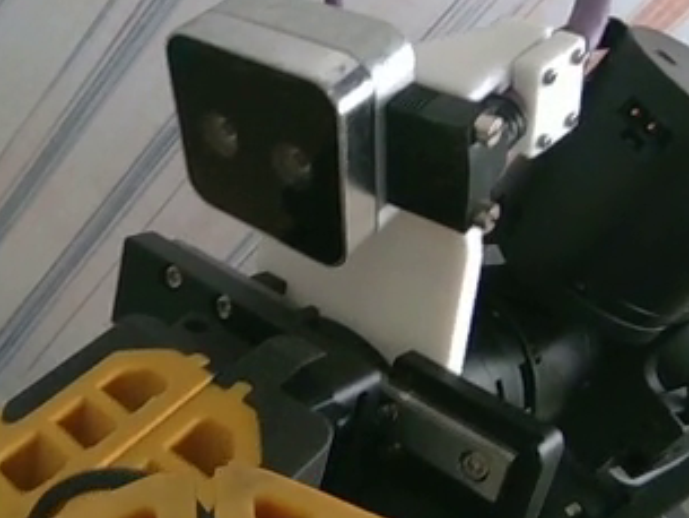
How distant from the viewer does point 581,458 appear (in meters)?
0.270

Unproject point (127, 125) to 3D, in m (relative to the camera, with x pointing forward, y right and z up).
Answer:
(0.722, -0.183, 0.112)

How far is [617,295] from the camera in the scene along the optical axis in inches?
8.99

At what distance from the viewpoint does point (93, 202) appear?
0.754 metres

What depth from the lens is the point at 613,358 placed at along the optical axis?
0.252 metres

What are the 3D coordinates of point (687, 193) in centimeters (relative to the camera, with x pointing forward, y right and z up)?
(21.1, 7.5, 1.5)

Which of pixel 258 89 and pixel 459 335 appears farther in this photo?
pixel 459 335

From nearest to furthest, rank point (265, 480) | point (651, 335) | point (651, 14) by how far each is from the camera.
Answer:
point (265, 480), point (651, 335), point (651, 14)

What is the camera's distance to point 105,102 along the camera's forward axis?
0.714 meters

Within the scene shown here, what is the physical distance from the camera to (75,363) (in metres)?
0.165

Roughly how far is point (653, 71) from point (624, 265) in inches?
1.82

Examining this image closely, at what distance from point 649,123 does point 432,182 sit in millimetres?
74

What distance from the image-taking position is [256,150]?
0.162 m

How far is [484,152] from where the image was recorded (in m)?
0.159

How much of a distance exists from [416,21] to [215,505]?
63.1 centimetres

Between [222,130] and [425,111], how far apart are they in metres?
0.039

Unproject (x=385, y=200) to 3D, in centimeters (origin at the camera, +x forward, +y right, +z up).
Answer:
(16.6, 0.7, 1.1)

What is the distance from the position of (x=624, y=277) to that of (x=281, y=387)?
102mm

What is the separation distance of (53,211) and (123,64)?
0.504 ft

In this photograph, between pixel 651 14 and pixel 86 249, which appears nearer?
pixel 651 14

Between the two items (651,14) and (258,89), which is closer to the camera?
(258,89)

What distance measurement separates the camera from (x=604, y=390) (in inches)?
10.20

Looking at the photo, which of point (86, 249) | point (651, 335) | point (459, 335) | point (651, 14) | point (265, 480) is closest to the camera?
point (265, 480)
